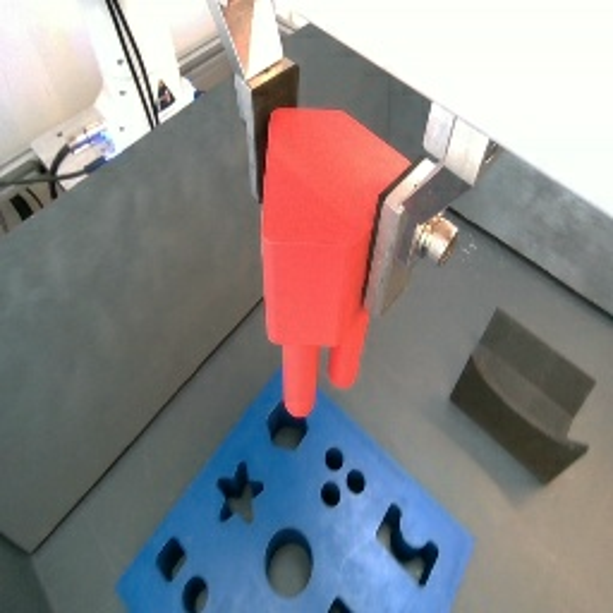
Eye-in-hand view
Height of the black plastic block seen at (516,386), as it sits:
2.6 in
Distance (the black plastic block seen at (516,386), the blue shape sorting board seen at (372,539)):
9.6 in
